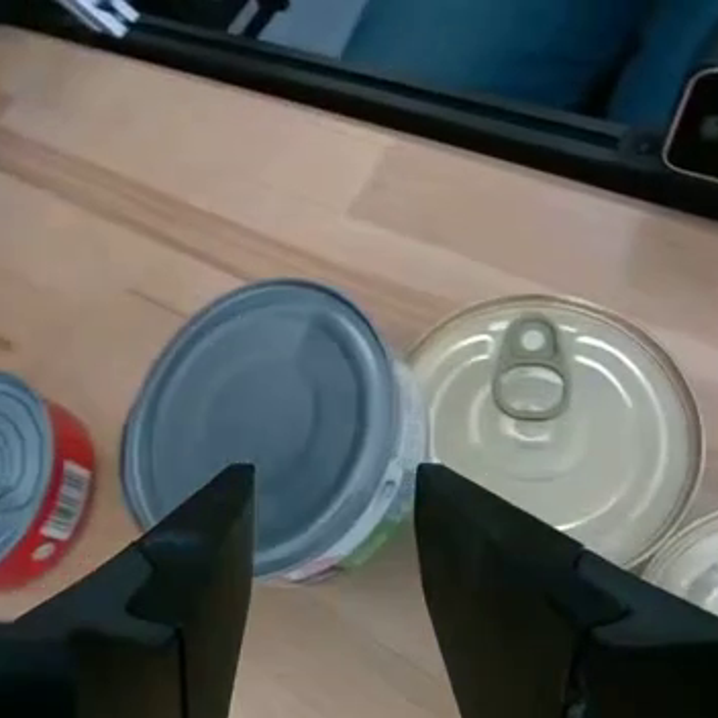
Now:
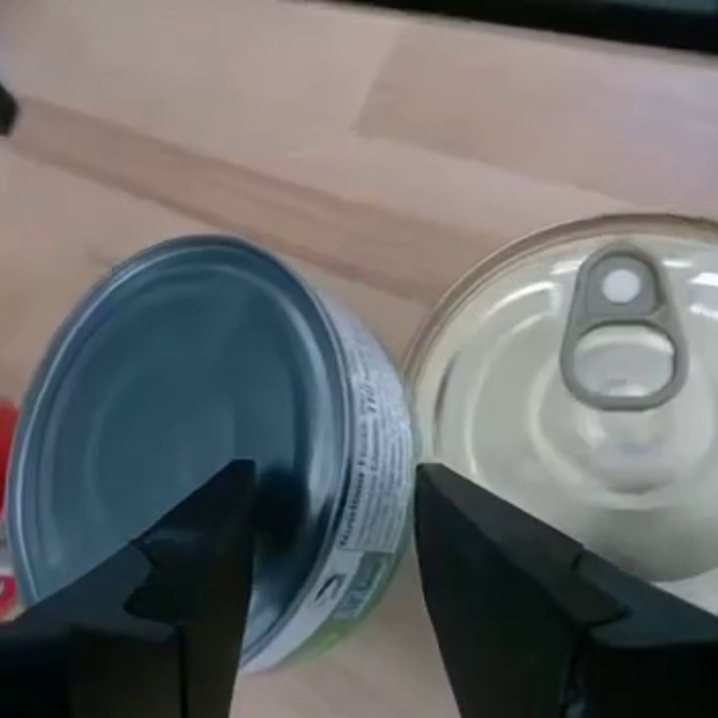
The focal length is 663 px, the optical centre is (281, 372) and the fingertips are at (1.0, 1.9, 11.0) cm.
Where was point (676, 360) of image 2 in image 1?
[564, 390]
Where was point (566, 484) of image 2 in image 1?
[491, 465]
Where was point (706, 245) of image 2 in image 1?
[586, 319]
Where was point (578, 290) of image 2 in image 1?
[505, 341]
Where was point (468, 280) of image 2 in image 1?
[434, 330]
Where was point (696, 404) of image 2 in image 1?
[574, 419]
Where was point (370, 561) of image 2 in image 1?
[380, 526]
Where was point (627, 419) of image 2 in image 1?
[532, 425]
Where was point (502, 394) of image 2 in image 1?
[454, 405]
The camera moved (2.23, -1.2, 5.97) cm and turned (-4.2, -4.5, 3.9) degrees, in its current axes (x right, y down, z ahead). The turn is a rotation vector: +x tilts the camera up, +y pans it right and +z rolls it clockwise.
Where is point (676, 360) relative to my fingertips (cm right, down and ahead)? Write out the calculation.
Same point in image 1: (564, 390)
Lens distortion: small
Without the rotation = (564, 390) rotated by (4.2, 4.5, -3.9) degrees = (627, 319)
Shift in x = 627 - 676 = -49 px
Pixels from centre = 627 - 281 = 346 px
Depth = (focal length * move right - pixels from centre * move ahead) / shift = (663 * 2.23 - 346 * 5.97) / (-49) = (1478.49 - 2065.62) / (-49) = -587.13 / (-49) = 12.0 cm
Right of the camera = (x - centre x) * depth / focal length = (676 - 281) * 12.0 / 663 = 7.1 cm
Down from the camera = (y - centre y) * depth / focal length = (360 - 372) * 12.0 / 663 = -0.2 cm
From the fingertips = (right, down, depth) - fingertips = (7.1, -0.2, 12.0) - (1.0, 1.9, 11.0) = (6.1, -2.1, 1.0) cm
Would closing now pinch that exact spot? no
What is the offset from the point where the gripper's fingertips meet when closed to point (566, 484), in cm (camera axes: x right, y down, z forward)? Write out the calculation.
Same point in image 1: (491, 465)
Lens distortion: small
Without the rotation = (491, 465) rotated by (4.2, 4.5, -3.9) degrees = (553, 401)
Shift in y = 401 - 484 = -83 px
Pixels from centre = 401 - 372 = 29 px
Depth = (focal length * move down - pixels from centre * move ahead) / shift = (663 * (-1.2) - 29 * 5.97) / (-83) = (-795.6 - 173.13) / (-83) = -968.73 / (-83) = 11.7 cm
Right of the camera = (x - centre x) * depth / focal length = (566 - 281) * 11.7 / 663 = 5.0 cm
Down from the camera = (y - centre y) * depth / focal length = (484 - 372) * 11.7 / 663 = 2.0 cm
From the fingertips = (right, down, depth) - fingertips = (5.0, 2.0, 11.7) - (1.0, 1.9, 11.0) = (4.0, 0.1, 0.7) cm
Would closing now pinch that exact spot? maybe
